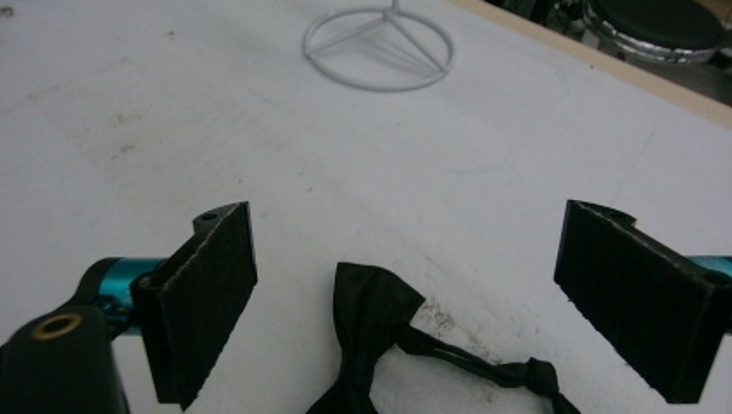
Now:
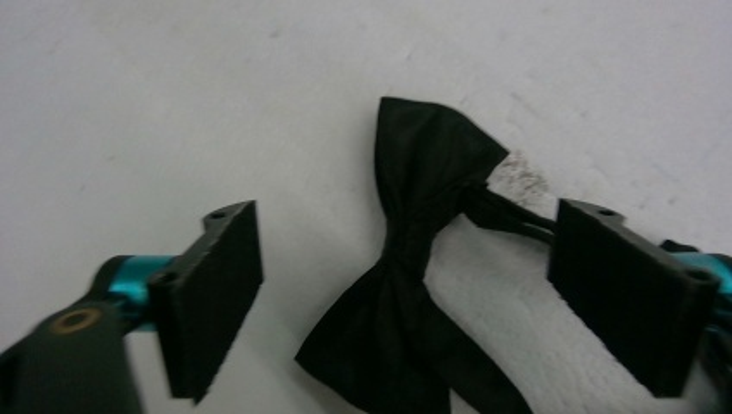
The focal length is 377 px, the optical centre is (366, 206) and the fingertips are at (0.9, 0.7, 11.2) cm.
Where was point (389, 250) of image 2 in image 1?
[344, 372]
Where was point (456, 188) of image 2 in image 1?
[389, 325]
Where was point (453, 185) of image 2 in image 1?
[387, 323]
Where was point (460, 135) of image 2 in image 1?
[392, 287]
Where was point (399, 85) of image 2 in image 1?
[350, 252]
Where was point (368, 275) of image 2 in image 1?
[328, 393]
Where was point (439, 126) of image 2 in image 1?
[377, 281]
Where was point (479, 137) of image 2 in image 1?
[405, 288]
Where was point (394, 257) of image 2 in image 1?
[347, 377]
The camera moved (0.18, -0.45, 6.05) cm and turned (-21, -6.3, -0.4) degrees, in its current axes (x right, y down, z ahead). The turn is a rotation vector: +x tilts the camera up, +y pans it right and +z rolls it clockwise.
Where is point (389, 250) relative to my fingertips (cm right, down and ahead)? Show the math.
Same point in image 1: (344, 372)
Lens distortion: small, but there's too little parallax to triangulate reliably
Depth by eye ~ 11.9 cm
Right of the camera = (x - centre x) * depth / focal length = (389 - 366) * 11.9 / 377 = 0.7 cm
Down from the camera = (y - centre y) * depth / focal length = (250 - 206) * 11.9 / 377 = 1.4 cm
Offset = (right, down, depth) - fingertips = (0.7, 1.4, 11.9) - (0.9, 0.7, 11.2) = (-0.2, 0.7, 0.7) cm
Between the fingers? yes
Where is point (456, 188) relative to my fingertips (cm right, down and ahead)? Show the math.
Same point in image 1: (389, 325)
Lens distortion: small
Without the rotation = (389, 325) rotated by (21, 6.3, 0.4) degrees = (429, 184)
Disparity in x = 429 - 456 = -27 px
Pixels from centre = 429 - 366 = 63 px
Depth = (focal length * move right - pixels from centre * move ahead) / disparity = (377 * 0.18 - 63 * 6.05) / (-27) = (67.86 - 381.15) / (-27) = -313.29 / (-27) = 11.6 cm
Right of the camera = (x - centre x) * depth / focal length = (456 - 366) * 11.6 / 377 = 2.8 cm
Down from the camera = (y - centre y) * depth / focal length = (188 - 206) * 11.6 / 377 = -0.6 cm
Offset = (right, down, depth) - fingertips = (2.8, -0.6, 11.6) - (0.9, 0.7, 11.2) = (1.9, -1.3, 0.4) cm
Between the fingers? maybe
